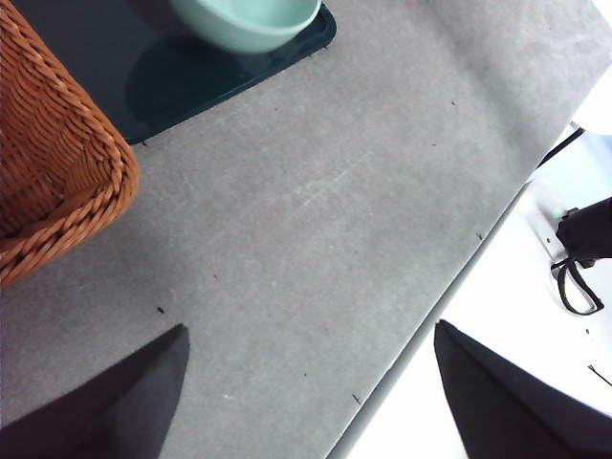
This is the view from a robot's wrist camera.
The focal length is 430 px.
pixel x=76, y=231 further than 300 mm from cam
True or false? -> false
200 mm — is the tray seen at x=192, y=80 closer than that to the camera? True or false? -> false
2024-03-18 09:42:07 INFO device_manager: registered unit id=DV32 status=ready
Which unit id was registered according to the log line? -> DV32
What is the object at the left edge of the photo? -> It is a brown woven basket.
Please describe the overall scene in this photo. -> The photo looks down at a grey, stone-like surface with a woven basket, a dark tray and a pale green rounded item near the upper left. Two dark, blurred gripper fingers appear along the bottom edge. To the right, beyond the edge of the surface, there is a bright white area with some black items and a cable.
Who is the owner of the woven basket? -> The photo does not show who owns the basket, so I cannot tell.
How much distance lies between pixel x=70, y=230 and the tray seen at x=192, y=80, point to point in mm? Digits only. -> 179
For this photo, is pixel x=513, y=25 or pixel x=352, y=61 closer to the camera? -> pixel x=352, y=61
